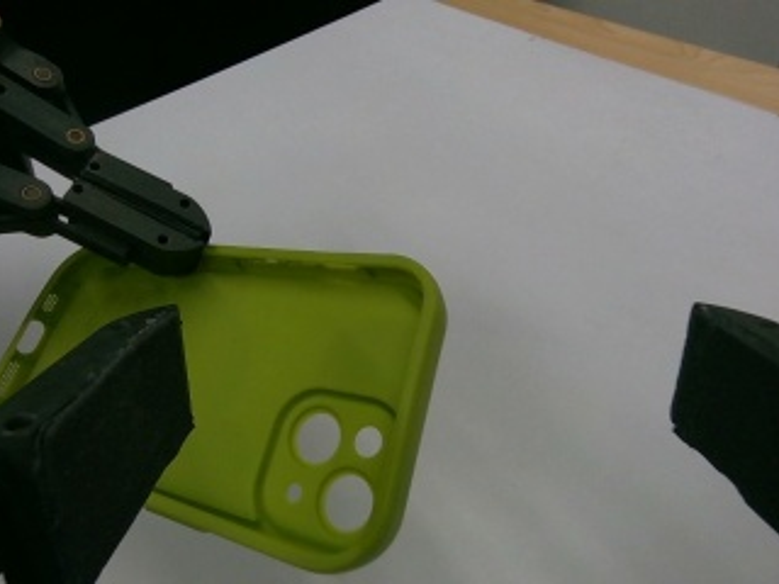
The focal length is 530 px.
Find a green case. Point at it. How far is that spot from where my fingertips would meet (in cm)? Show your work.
Where the fingertips would meet: pixel (423, 322), depth ≈ 11.2 cm
Green case: pixel (312, 327), depth ≈ 14.6 cm
Forward = object depth - fingertip depth = 14.6 - 11.2 = 3.4 cm
Right of the fingertips ≈ -2.8 cm
Down from the fingertips ≈ 0.3 cm
Straight-line distance = sqrt(forward^2 + right^2 + down^2) = sqrt(3.4^2 + (-2.8)^2 + 0.3^2) = 4.4 cm
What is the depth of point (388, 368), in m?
0.131
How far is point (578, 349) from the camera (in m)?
0.248
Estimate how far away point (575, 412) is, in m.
0.227
